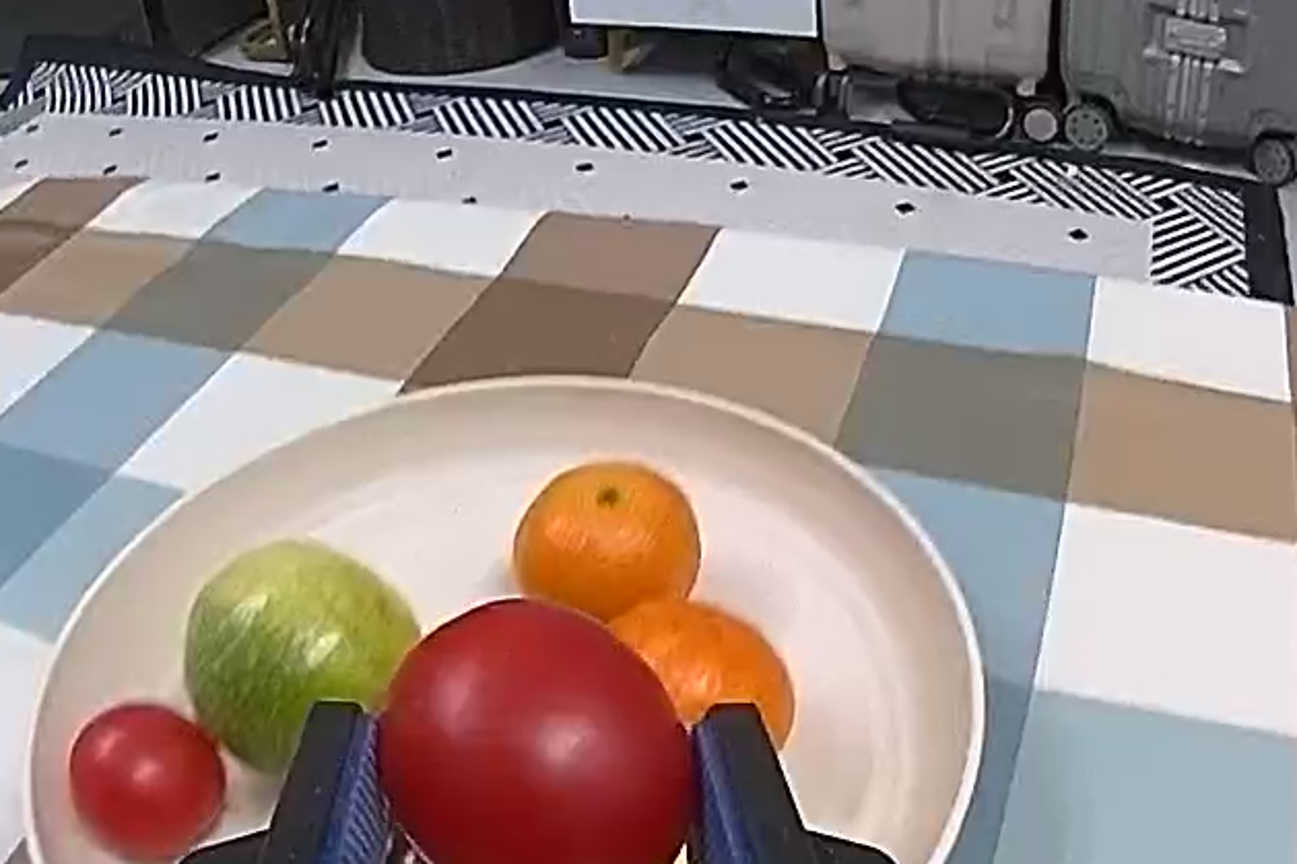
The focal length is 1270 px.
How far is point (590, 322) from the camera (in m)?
0.40
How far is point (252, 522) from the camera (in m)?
0.31
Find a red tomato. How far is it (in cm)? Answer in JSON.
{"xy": [533, 753], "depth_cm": 11.0}
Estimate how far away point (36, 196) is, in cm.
54.0
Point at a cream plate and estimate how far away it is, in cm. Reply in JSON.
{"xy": [419, 483], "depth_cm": 32.4}
